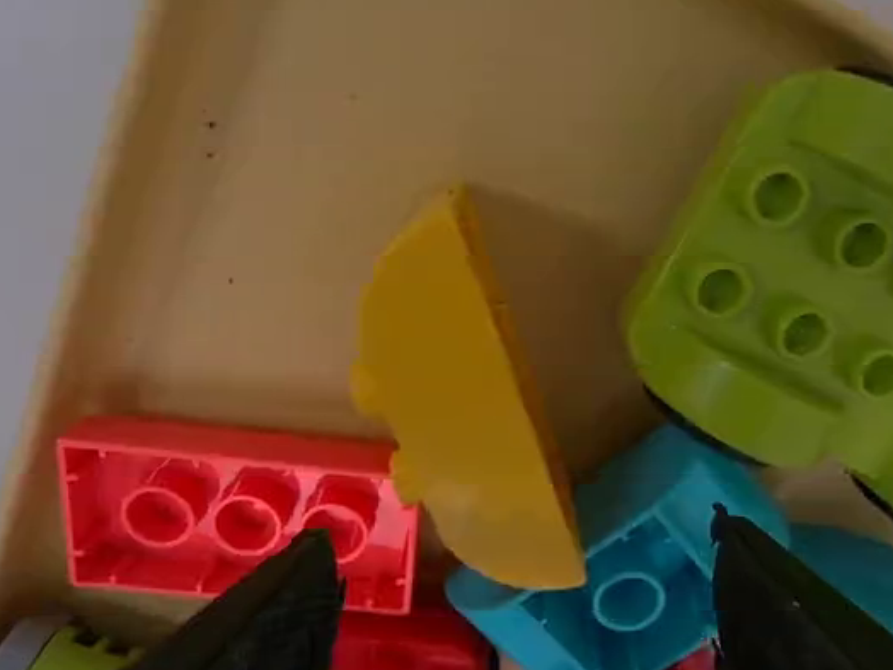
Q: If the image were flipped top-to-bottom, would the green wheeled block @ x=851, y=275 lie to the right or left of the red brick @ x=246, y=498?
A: right
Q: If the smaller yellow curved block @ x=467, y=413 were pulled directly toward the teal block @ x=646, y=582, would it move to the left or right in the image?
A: right
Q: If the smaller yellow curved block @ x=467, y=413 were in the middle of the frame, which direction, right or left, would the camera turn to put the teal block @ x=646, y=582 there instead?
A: right
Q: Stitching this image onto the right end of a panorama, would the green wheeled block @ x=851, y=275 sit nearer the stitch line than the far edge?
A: no
